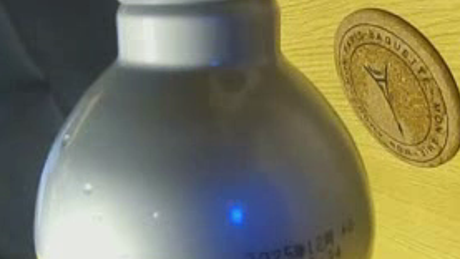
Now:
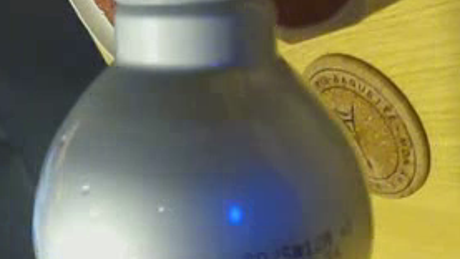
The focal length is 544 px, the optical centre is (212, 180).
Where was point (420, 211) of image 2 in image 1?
[448, 184]
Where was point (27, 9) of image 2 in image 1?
out of view
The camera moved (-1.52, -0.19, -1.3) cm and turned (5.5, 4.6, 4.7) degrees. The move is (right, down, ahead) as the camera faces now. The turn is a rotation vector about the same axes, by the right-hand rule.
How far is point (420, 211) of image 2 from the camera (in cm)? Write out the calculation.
Same point in image 1: (448, 184)
Lens distortion: too large to triangulate
Depth: about 35.3 cm
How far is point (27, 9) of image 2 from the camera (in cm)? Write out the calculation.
Same point in image 1: out of view, so can't triangulate
Depth: about 70.1 cm
